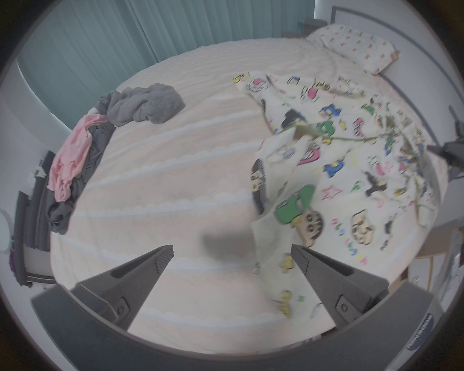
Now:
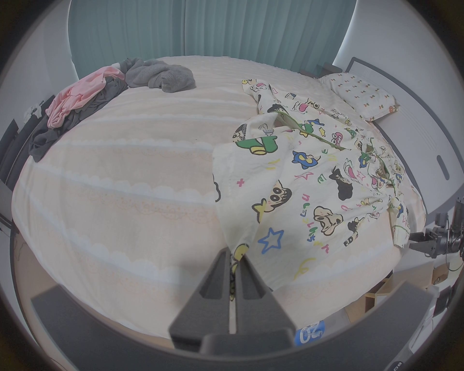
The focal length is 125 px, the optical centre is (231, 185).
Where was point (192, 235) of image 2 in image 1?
[243, 293]
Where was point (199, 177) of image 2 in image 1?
[233, 240]
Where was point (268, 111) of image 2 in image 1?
[283, 126]
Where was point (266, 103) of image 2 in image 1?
[276, 113]
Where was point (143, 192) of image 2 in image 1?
[187, 266]
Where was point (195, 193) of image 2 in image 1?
[235, 258]
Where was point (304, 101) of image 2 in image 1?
[311, 84]
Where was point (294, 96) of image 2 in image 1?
[298, 79]
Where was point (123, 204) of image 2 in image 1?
[175, 279]
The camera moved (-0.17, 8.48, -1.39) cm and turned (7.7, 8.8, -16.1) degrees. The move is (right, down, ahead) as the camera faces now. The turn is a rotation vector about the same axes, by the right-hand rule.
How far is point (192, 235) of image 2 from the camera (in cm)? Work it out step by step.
Same point in image 1: (243, 293)
Lens distortion: too large to triangulate
Depth by eye ≈ 10.6 cm
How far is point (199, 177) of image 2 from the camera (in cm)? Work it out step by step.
Same point in image 1: (233, 240)
Lens distortion: small
Without the rotation = (233, 240) rotated by (-7.7, -8.8, 16.1) degrees = (194, 258)
Parallax in y = 258 - 177 = 81 px
Pixels from centre = 258 - 185 = 73 px
Depth = (focal length × move down - pixels from centre × move ahead) / parallax = (125 × 8.48 - 73 × (-1.39)) / 81 = (1060 - (-101.47)) / 81 = 1161.47 / 81 = 14.3 cm
